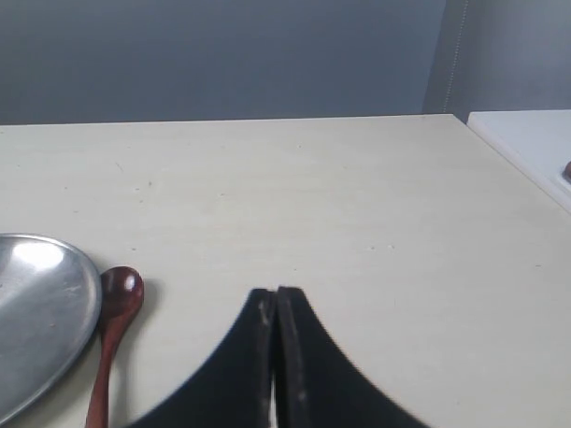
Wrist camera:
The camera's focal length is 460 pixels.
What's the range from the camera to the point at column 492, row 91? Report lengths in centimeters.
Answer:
100.6 centimeters
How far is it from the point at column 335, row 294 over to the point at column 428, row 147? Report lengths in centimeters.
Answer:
31.9 centimeters
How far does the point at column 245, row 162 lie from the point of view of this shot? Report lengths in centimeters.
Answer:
56.3 centimeters
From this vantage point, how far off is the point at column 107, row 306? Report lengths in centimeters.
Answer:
34.8 centimeters
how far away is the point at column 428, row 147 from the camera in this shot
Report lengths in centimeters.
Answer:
61.5 centimeters
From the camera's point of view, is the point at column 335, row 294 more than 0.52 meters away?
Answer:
no
